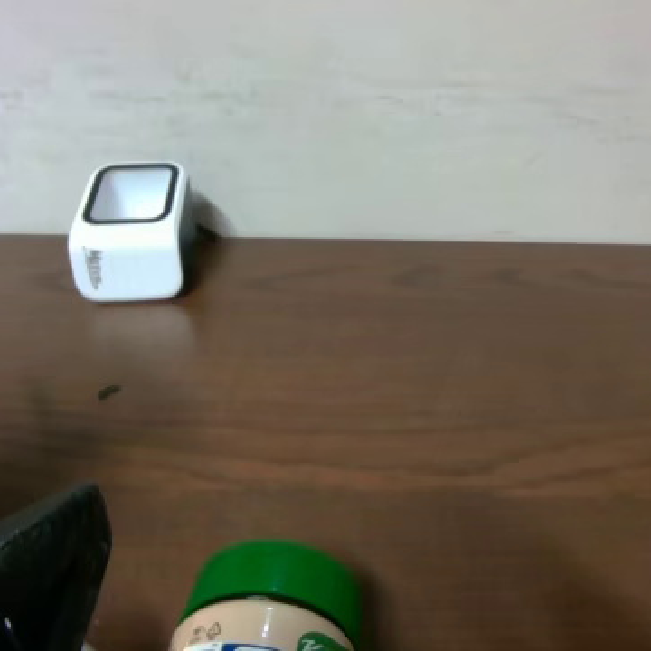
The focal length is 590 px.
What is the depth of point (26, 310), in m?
0.49
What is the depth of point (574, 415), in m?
0.38
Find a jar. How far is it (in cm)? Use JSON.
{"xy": [272, 603], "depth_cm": 19.3}
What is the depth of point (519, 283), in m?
0.54
